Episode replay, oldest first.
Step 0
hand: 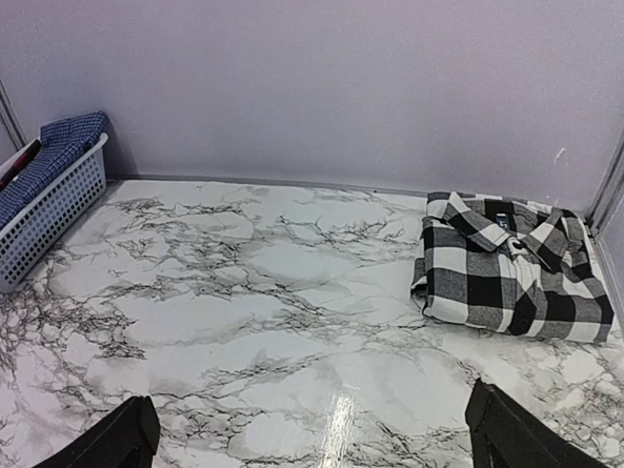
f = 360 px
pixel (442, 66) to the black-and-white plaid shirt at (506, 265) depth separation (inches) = 2.3
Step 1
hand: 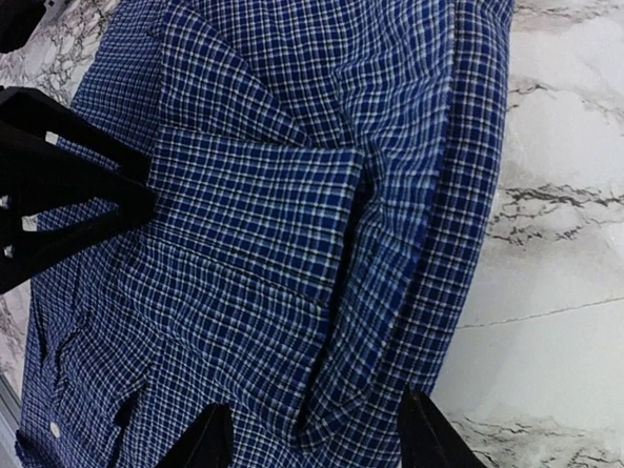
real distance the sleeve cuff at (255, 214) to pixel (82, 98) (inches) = 7.5
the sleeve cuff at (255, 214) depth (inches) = 5.4
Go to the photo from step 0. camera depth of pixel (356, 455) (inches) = 10.8
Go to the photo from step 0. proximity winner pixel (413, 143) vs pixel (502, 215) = pixel (502, 215)
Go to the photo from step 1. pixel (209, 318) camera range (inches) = 5.4
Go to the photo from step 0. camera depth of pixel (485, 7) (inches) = 13.3
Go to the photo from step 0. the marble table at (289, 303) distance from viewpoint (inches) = 15.8
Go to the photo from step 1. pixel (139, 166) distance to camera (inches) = 6.8
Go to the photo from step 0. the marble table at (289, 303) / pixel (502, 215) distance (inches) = 11.0
